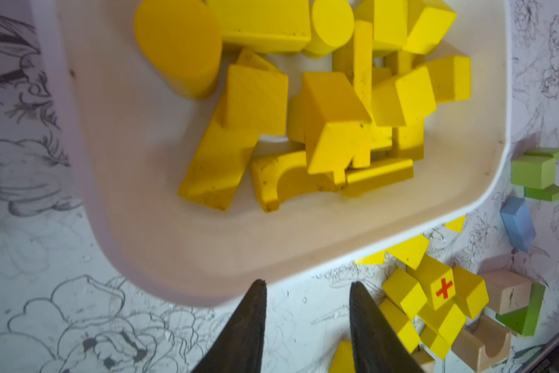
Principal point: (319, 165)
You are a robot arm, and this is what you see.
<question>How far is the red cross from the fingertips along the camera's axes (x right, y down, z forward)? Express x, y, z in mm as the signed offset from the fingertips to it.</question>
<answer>(124, 54, 115)</answer>
